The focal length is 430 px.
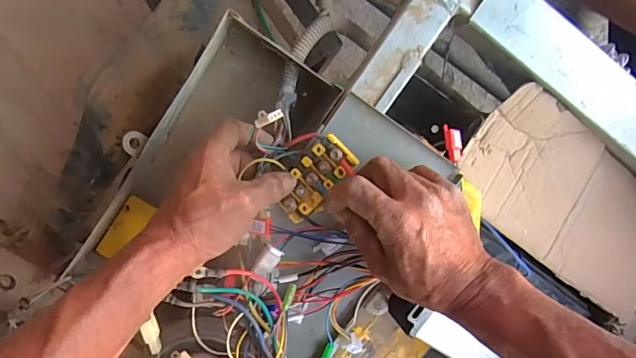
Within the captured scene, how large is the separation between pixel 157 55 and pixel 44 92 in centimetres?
49.7

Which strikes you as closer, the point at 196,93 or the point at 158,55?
the point at 196,93

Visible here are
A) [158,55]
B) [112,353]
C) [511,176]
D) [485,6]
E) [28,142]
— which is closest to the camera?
[112,353]

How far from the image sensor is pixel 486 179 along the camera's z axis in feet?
1.38

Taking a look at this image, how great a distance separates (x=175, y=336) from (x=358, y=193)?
217 millimetres

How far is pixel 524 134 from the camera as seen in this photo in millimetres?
429

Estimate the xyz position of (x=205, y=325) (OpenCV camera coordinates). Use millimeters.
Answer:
(-100, 131, 386)

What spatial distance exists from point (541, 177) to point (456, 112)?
0.556 feet

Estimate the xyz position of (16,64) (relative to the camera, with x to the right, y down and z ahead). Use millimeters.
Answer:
(-619, -236, 892)

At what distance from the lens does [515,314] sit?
11.47 inches

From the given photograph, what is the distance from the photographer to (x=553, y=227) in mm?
438

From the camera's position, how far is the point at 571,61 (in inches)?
15.61

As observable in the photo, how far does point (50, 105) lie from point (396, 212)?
0.87m

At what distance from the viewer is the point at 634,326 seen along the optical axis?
0.46 metres

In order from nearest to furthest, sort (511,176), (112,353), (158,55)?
1. (112,353)
2. (511,176)
3. (158,55)

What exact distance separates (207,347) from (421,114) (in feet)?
1.28

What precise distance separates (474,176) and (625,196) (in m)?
0.18

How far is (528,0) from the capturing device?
386 millimetres

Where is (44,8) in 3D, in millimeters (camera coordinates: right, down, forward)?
(-570, -356, 905)

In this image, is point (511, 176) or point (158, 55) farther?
point (158, 55)

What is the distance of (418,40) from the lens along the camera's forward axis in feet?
1.27

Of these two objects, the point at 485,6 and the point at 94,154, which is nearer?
the point at 485,6

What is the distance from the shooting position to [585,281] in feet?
1.47
